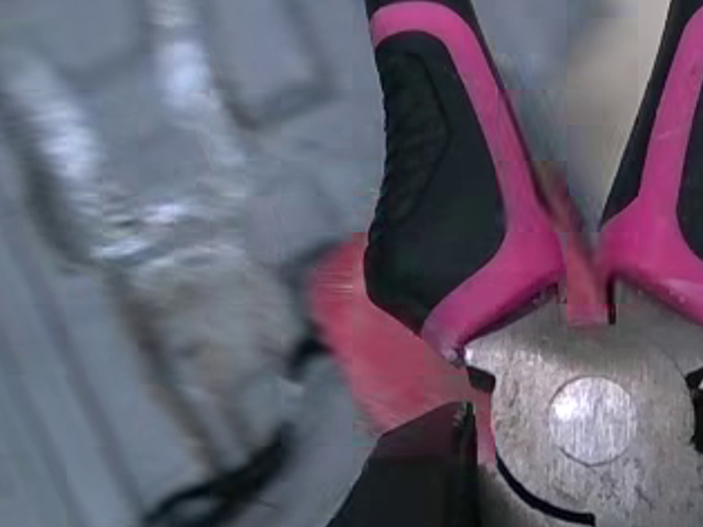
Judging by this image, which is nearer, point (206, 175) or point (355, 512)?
point (355, 512)

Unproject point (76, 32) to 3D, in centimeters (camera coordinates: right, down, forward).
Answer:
(-6.4, -5.4, 22.7)

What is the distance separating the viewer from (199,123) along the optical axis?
0.716ft

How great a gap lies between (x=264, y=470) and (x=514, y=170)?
0.410ft

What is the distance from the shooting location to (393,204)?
0.298 ft

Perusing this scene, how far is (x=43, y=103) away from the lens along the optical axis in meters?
0.221

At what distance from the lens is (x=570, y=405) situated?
0.264 ft

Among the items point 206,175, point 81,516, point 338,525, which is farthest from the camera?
point 206,175

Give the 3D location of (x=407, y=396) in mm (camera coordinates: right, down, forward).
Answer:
(12, 27, 180)

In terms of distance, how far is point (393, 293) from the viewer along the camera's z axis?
3.48 inches

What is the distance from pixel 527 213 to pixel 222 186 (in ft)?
0.449

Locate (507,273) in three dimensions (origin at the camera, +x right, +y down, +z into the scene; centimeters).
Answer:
(1.5, 0.1, 8.3)

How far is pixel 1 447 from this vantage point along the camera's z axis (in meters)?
0.197

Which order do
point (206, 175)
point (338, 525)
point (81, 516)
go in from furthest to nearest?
point (206, 175)
point (81, 516)
point (338, 525)

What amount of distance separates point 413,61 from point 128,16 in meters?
0.149

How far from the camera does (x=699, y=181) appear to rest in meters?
0.083

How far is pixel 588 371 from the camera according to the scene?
0.081 metres

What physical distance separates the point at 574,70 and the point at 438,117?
0.380 feet

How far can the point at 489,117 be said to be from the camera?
9.1 centimetres

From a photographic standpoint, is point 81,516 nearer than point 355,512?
No

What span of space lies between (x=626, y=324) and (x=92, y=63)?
0.175 m

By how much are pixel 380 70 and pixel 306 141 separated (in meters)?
0.115

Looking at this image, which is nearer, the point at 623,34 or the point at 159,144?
the point at 623,34
